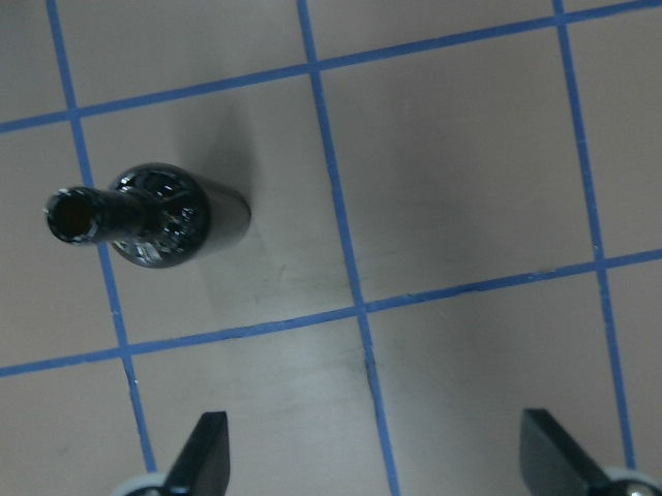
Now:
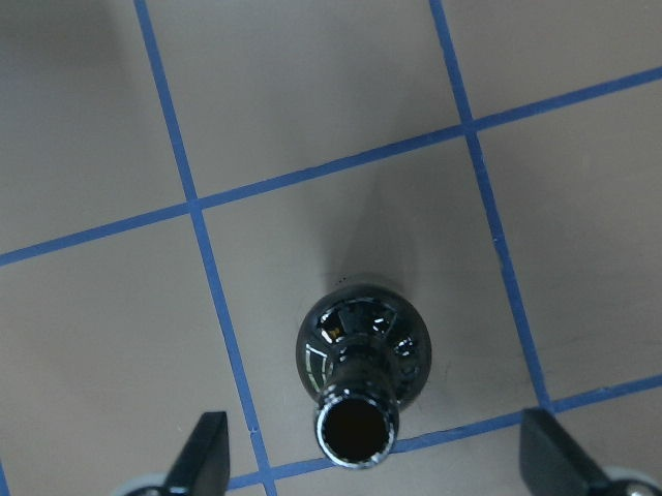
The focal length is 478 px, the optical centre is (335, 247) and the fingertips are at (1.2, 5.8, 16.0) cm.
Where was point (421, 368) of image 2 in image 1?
[198, 230]
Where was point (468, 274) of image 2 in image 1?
[303, 191]
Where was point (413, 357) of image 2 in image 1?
[191, 221]
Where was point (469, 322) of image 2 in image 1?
[302, 232]
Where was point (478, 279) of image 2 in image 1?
[312, 196]
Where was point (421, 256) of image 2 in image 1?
[265, 172]
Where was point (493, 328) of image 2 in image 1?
[322, 238]
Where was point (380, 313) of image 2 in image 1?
[172, 185]
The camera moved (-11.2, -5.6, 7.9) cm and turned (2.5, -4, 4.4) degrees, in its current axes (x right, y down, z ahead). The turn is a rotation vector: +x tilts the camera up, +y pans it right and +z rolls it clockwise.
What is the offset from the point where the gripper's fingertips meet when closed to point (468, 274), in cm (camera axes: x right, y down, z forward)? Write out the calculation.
Same point in image 1: (303, 191)
Lens distortion: small
With the camera's turn undone = (303, 191) rotated by (-2.5, 4, -4.4) degrees = (333, 213)
Shift in x = 333 - 468 = -135 px
Pixels from centre = 333 - 335 = -2 px
Depth = (focal length * move right - pixels from centre * move ahead) / shift = (478 * (-11.2) - (-2) * 7.9) / (-135) = (-5353.6 - (-15.8)) / (-135) = -5337.8 / (-135) = 39.5 cm
Right of the camera = (x - centre x) * depth / focal length = (468 - 335) * 39.5 / 478 = 11.0 cm
Down from the camera = (y - centre y) * depth / focal length = (274 - 247) * 39.5 / 478 = 2.2 cm
From the fingertips = (right, down, depth) - fingertips = (11.0, 2.2, 39.5) - (1.2, 5.8, 16.0) = (9.8, -3.6, 23.5) cm
Between the fingers? no
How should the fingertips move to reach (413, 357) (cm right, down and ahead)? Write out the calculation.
Same point in image 1: (191, 221)
Lens distortion: small
With the camera's turn undone = (191, 221) rotated by (-2.5, 4, -4.4) degrees = (226, 252)
Shift in x = 226 - 413 = -187 px
Pixels from centre = 226 - 335 = -109 px
Depth = (focal length * move right - pixels from centre * move ahead) / shift = (478 * (-11.2) - (-109) * 7.9) / (-187) = (-5353.6 - (-861.1)) / (-187) = -4492.5 / (-187) = 24.0 cm
Right of the camera = (x - centre x) * depth / focal length = (413 - 335) * 24.0 / 478 = 3.9 cm
Down from the camera = (y - centre y) * depth / focal length = (357 - 247) * 24.0 / 478 = 5.5 cm
From the fingertips = (right, down, depth) - fingertips = (3.9, 5.5, 24.0) - (1.2, 5.8, 16.0) = (2.7, -0.3, 8.0) cm
Between the fingers? no
